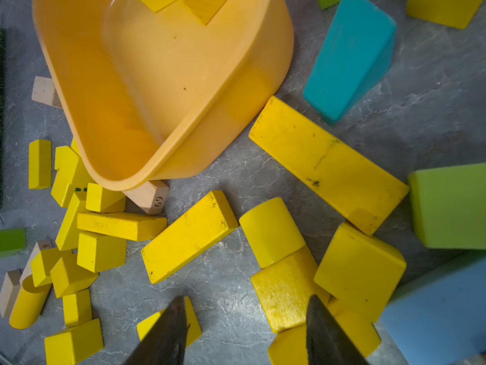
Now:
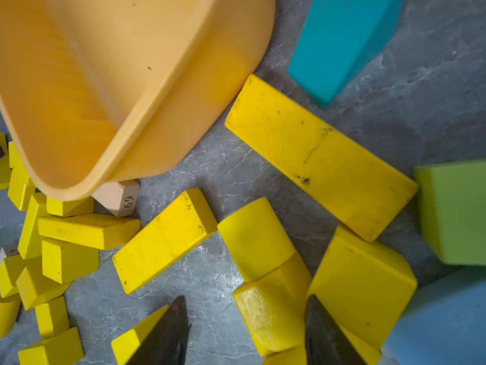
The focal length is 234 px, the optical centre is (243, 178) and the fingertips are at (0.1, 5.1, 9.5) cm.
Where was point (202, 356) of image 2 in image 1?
[216, 345]
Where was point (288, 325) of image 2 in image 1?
[298, 305]
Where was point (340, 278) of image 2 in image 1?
[342, 263]
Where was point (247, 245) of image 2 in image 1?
[264, 234]
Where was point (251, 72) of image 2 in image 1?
[272, 94]
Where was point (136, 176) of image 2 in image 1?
[173, 175]
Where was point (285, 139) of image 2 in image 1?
[299, 148]
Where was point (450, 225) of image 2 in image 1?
[431, 216]
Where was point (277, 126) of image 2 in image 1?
[293, 138]
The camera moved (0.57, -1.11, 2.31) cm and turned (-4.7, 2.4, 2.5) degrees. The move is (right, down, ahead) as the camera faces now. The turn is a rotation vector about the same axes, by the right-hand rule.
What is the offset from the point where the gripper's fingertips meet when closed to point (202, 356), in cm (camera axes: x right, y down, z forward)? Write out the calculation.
In image 1: (216, 345)
Lens distortion: small
Corrected for the turn = (216, 345) rotated by (4.7, -2.4, -2.5) degrees = (214, 319)
Shift in y = 319 - 356 = -37 px
Pixels from centre = 319 - 178 = 141 px
Depth = (focal length · move down - pixels from centre · move ahead) / shift = (234 · (-1.11) - 141 · 2.31) / (-37) = (-259.74 - 325.71) / (-37) = -585.45 / (-37) = 15.8 cm
Right of the camera ≈ -2.8 cm
Down from the camera ≈ 11.2 cm
From the fingertips = (right, down, depth) - fingertips = (-2.8, 11.2, 15.8) - (0.1, 5.1, 9.5) = (-2.9, 6.1, 6.3) cm
Between the fingers? no
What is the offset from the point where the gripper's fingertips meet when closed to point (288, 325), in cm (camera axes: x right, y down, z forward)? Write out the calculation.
In image 1: (298, 305)
Lens distortion: small
Corrected for the turn = (298, 305) rotated by (4.7, -2.4, -2.5) degrees = (291, 278)
Shift in y = 278 - 325 = -47 px
Pixels from centre = 278 - 178 = 100 px
Depth = (focal length · move down - pixels from centre · move ahead) / shift = (234 · (-1.11) - 100 · 2.31) / (-47) = (-259.74 - 231) / (-47) = -490.74 / (-47) = 10.4 cm
Right of the camera ≈ 2.0 cm
Down from the camera ≈ 6.1 cm
From the fingertips = (right, down, depth) - fingertips = (2.0, 6.1, 10.4) - (0.1, 5.1, 9.5) = (1.9, 1.0, 0.9) cm
Between the fingers? maybe
